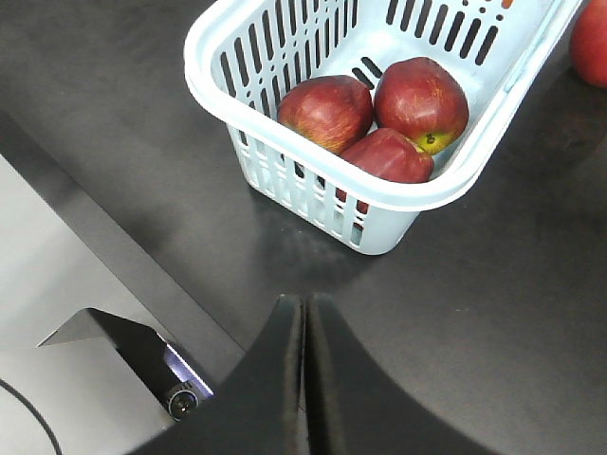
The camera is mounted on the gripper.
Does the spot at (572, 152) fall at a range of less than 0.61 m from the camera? Yes.
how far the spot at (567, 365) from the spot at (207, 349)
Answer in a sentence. The distance separating the spot at (567, 365) and the spot at (207, 349) is roughly 272 mm.
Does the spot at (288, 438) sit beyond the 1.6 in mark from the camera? Yes.
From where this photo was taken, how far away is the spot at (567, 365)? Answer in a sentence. The camera is separated from the spot at (567, 365) by 364 mm.
